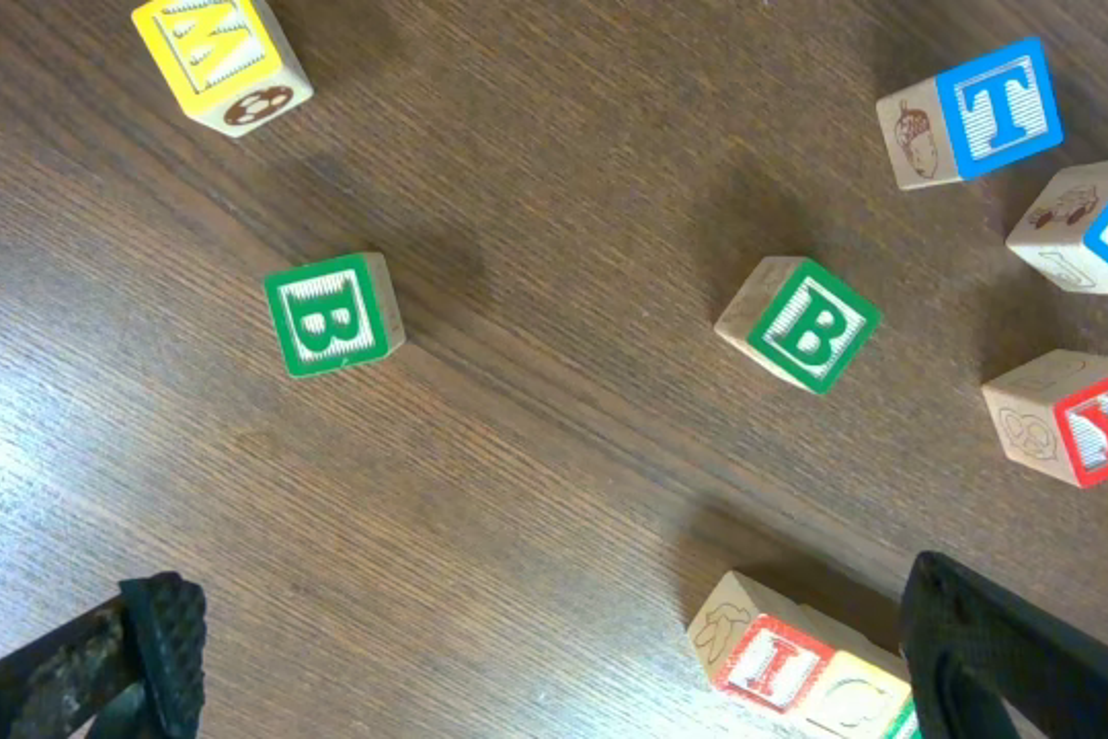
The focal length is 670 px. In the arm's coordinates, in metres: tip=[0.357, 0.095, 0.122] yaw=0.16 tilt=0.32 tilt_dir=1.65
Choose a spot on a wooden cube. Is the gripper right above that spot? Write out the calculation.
Wooden cube: pixel (1072, 403)
Spot straight below the gripper: (517, 417)
Offset right in the image ≈ 0.167 m
Offset up in the image ≈ 0.013 m
Image right, in the arm's axes = (cos(yaw), sin(yaw)) = (cos(0.16), sin(0.16)) = (0.987, 0.159)
Image up, in the arm's axes = (-sin(yaw), cos(yaw)) = (-0.159, 0.987)
Move = offset right × image right + offset up × image up = 0.167 × (0.987, 0.159) + 0.013 × (-0.159, 0.987) = (0.163, 0.039) m
Target = tip + move = (0.357, 0.095) + (0.163, 0.039) = (0.520, 0.134) m
Distance to move = √(0.163² + 0.039²) = 0.168 m
Lined up (within 0.02 m)? 0.168 ≥ 0.02, so no
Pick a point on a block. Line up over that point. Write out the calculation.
Block: pixel (967, 122)
Spot straight below the gripper: (517, 417)
Offset right in the image ≈ 0.125 m
Offset up in the image ≈ 0.092 m
Image right, in the arm's axes = (cos(yaw), sin(yaw)) = (cos(0.16), sin(0.16)) = (0.987, 0.159)
Image up, in the arm's axes = (-sin(yaw), cos(yaw)) = (-0.159, 0.987)
Move = offset right × image right + offset up × image up = 0.125 × (0.987, 0.159) + 0.092 × (-0.159, 0.987) = (0.109, 0.111) m
Target = tip + move = (0.357, 0.095) + (0.109, 0.111) = (0.466, 0.206) m
Distance to move = √(0.109² + 0.111²) = 0.156 m
Already lined up (within 0.02 m)? 0.156 ≥ 0.02, so no
